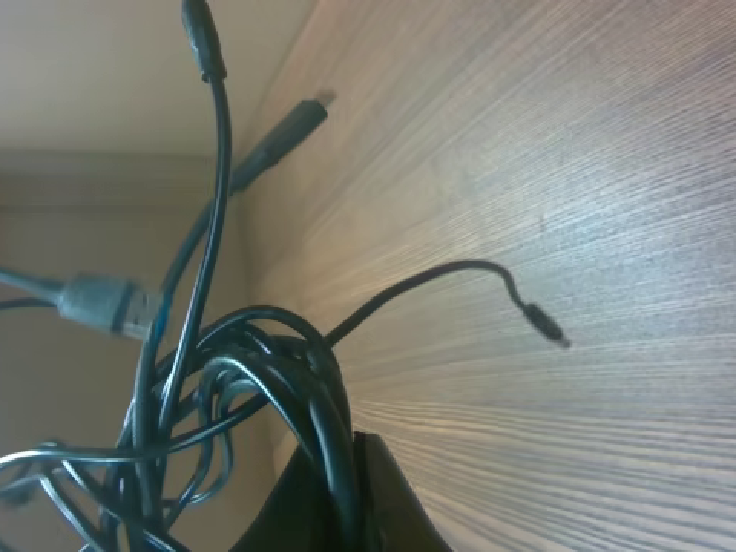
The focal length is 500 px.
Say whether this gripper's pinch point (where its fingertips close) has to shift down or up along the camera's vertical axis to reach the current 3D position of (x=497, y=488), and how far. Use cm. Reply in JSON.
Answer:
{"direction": "down", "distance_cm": 14.1}

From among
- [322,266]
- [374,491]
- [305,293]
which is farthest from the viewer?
[305,293]

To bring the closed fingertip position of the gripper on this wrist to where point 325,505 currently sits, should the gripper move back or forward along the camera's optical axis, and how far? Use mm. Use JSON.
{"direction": "back", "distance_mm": 27}

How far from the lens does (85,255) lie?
0.87 meters

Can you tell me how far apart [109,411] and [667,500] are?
842 mm

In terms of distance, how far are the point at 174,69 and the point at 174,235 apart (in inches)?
13.07

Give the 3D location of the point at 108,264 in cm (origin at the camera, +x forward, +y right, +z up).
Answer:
(88.3, -47.5, 2.1)

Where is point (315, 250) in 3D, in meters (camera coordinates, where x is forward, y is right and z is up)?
(0.697, -0.075, 0.036)

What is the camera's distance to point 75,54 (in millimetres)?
638

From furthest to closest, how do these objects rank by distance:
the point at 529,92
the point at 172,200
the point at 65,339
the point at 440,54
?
the point at 172,200, the point at 65,339, the point at 440,54, the point at 529,92

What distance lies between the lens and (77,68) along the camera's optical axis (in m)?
0.66

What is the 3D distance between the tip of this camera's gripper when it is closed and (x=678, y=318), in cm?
25.5

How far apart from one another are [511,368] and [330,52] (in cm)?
44.1

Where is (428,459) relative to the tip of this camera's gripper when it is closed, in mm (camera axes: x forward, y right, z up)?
(401, 64, -147)

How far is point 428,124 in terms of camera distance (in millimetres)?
456

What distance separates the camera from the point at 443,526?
1.581 ft

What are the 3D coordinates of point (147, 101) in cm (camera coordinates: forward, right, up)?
(77.4, -35.2, 27.8)

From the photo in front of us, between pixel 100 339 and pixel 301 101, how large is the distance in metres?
0.55

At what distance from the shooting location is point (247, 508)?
903 mm

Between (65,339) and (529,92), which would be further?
(65,339)

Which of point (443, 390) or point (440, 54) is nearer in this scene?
point (440, 54)

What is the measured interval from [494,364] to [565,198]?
0.14 m

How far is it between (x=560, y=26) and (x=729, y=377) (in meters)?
0.23

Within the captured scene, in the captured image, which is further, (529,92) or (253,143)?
(253,143)

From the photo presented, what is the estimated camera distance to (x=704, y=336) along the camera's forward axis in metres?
0.27

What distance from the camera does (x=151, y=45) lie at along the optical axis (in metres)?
0.65

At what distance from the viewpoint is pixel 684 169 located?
0.27 m
